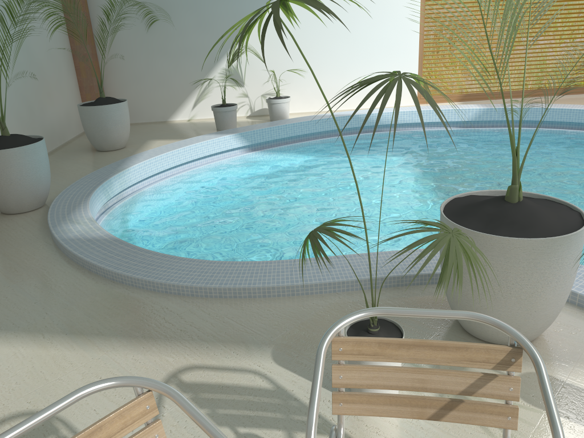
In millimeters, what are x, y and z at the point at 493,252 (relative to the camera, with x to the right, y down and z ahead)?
(892, 148, 2238)

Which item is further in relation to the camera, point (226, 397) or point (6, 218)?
point (6, 218)

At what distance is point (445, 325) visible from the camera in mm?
2710

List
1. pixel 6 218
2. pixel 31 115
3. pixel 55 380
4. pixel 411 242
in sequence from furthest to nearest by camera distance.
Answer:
pixel 31 115 > pixel 6 218 > pixel 411 242 > pixel 55 380

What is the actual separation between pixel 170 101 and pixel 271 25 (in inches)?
84.4

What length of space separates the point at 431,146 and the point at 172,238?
4258mm

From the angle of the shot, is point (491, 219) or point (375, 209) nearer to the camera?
point (491, 219)

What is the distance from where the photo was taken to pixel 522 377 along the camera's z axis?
230cm

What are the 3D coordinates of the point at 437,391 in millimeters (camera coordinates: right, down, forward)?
(434, 515, 1511)

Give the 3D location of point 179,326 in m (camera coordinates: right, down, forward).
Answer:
(-0.63, 0.61, 2.85)

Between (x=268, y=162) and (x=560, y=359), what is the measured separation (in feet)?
16.6

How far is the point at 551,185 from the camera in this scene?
545 cm

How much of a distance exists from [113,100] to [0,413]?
5408mm

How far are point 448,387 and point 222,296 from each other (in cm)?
184

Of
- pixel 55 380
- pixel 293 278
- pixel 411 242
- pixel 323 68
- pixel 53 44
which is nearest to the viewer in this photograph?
pixel 55 380

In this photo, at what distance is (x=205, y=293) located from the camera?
312cm

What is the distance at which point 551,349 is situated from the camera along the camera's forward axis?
8.11 ft

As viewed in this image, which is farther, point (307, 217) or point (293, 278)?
point (307, 217)

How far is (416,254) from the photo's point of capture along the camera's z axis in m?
3.35

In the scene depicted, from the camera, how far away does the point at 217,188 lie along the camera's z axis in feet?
19.8

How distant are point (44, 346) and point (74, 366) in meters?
0.31

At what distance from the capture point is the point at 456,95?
29.8 feet

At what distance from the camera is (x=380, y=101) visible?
8902 millimetres
